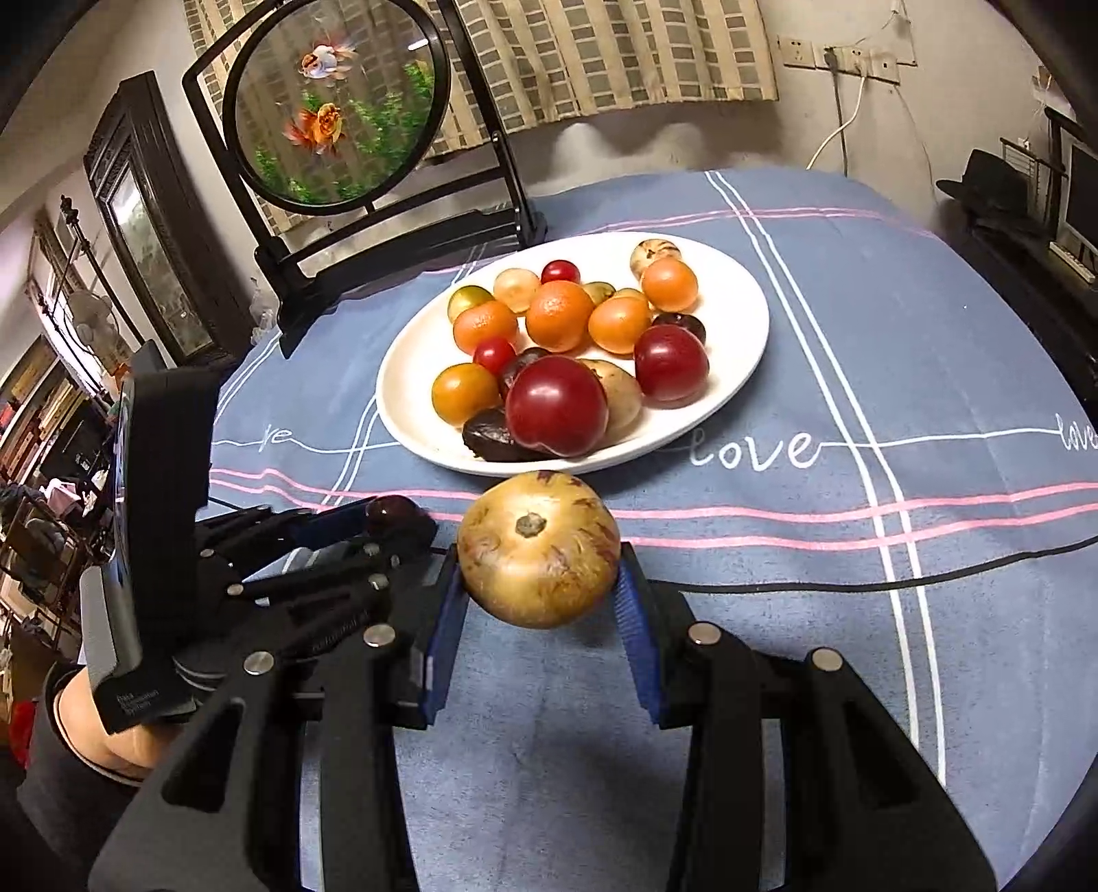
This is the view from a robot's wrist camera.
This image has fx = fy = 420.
The true width of the tan round fruit at (539, 543) is 4.4 centimeters.
The width of the red fruit at (558, 410) is 4.1 centimeters.
As for the white plate and the red fruit at (558, 410), the farther away is the white plate.
